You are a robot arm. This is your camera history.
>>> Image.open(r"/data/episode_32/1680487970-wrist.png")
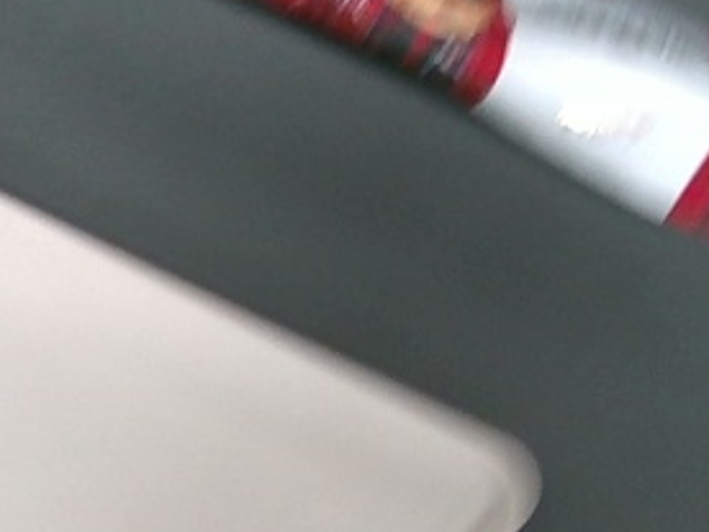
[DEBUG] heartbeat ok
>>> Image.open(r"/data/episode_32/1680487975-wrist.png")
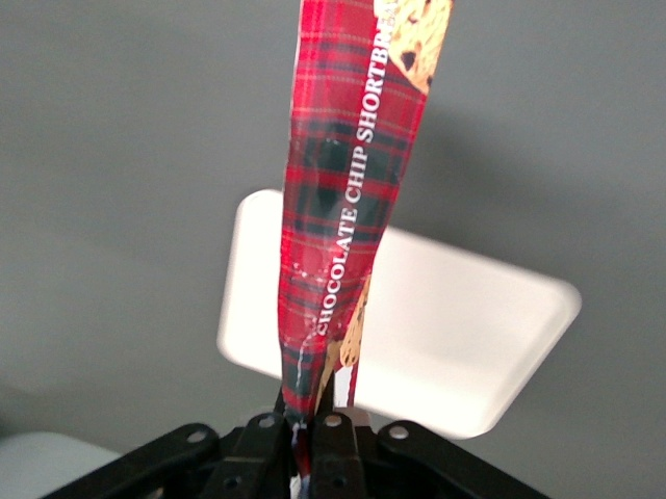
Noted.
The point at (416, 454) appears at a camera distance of 3.9 inches.
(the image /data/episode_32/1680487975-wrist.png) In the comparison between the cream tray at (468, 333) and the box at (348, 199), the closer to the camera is the box.
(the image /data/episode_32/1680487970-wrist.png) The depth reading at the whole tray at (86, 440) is 18.4 inches.
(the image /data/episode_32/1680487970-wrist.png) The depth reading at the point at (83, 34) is 15.8 inches.
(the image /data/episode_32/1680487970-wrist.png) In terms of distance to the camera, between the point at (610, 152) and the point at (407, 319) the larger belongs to the point at (407, 319).
